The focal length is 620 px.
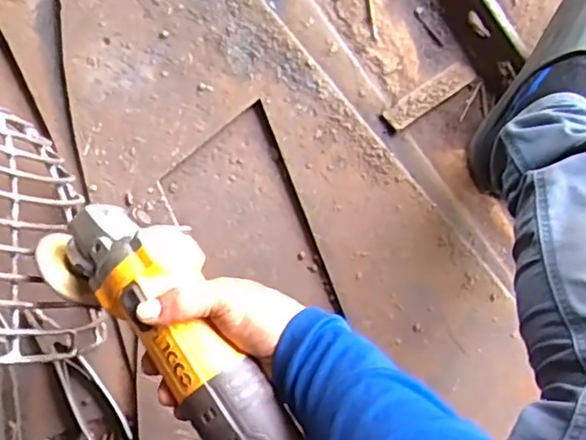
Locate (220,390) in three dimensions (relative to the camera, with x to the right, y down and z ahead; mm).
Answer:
(-48, 111, 408)

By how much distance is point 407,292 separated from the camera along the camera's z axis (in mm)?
638

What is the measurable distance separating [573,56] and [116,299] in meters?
0.47

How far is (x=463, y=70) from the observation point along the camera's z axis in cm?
69.6

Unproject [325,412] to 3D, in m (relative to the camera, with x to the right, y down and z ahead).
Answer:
(0.020, 0.115, 0.372)

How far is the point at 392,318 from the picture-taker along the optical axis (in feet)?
2.09

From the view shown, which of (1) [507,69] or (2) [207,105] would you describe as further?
(1) [507,69]

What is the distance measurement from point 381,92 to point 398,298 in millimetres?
219

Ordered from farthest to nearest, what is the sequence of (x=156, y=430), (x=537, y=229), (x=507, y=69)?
1. (x=507, y=69)
2. (x=156, y=430)
3. (x=537, y=229)

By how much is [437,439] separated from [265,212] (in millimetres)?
364

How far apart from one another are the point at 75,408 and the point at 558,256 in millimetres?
469

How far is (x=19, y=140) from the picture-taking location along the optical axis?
0.52m

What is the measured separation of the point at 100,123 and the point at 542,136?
41.7 cm

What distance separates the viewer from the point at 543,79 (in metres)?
0.60

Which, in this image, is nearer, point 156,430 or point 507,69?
point 156,430

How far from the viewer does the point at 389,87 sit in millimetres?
670

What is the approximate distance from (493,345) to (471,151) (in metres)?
0.21

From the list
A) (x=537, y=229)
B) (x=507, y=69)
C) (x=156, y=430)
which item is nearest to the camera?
(x=537, y=229)

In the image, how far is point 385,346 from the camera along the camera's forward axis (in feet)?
2.08

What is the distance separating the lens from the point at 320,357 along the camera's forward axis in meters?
0.40

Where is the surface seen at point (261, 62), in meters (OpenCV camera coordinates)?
(-0.032, -0.159, 0.632)

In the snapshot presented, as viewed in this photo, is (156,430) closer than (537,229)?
No

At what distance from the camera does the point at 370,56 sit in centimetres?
66.9
